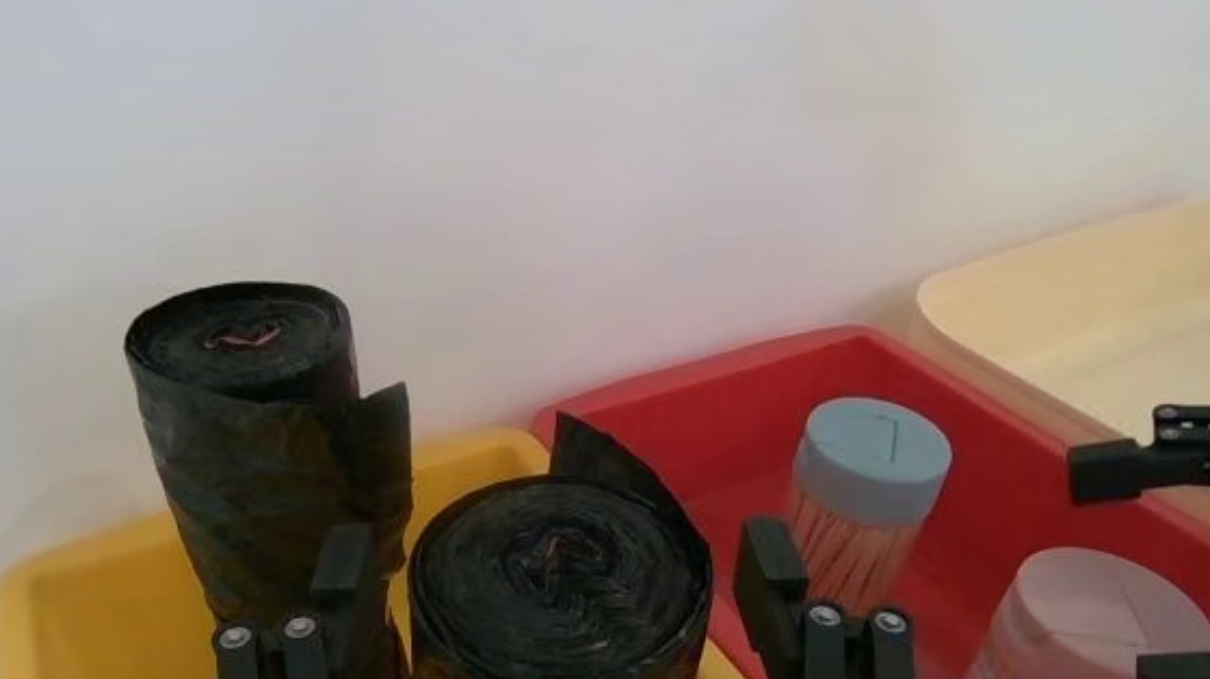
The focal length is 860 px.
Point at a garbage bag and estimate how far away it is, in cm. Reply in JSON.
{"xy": [559, 615], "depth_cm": 12.3}
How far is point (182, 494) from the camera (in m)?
0.187
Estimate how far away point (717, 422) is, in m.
0.384
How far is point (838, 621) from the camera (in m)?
0.152
